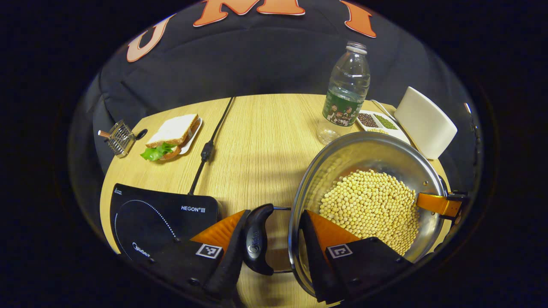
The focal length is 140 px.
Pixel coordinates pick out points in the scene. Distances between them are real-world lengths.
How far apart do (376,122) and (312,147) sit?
22.8cm

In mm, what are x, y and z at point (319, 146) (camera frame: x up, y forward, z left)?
(21, 257, -88)

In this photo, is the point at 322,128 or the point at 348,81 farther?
the point at 322,128

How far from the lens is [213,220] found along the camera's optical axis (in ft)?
0.414

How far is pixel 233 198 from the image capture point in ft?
0.608

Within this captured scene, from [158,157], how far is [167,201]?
14.1 centimetres

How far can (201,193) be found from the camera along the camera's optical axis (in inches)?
7.46

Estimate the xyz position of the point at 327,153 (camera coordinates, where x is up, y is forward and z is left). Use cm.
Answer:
(0.3, 15.1, -6.2)

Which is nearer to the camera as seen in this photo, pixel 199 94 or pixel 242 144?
pixel 242 144

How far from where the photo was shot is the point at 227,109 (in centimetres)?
33.6

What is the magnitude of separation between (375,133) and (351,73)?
0.108 metres

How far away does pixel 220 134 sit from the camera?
11.19 inches

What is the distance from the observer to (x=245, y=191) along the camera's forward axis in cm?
19.4

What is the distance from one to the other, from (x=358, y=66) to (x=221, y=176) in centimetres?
29.3

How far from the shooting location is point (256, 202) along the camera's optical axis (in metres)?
0.182

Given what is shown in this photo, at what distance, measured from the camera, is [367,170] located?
0.637ft

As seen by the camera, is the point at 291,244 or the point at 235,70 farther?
the point at 235,70

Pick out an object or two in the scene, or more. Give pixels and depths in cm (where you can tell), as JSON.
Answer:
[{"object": "plate", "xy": [189, 143], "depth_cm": 25.3}, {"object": "water bottle", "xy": [346, 94]}, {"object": "black induction cooktop", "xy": [158, 222]}, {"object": "small wire rack", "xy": [120, 137]}, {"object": "steel pot", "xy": [342, 145], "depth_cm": 16.0}]
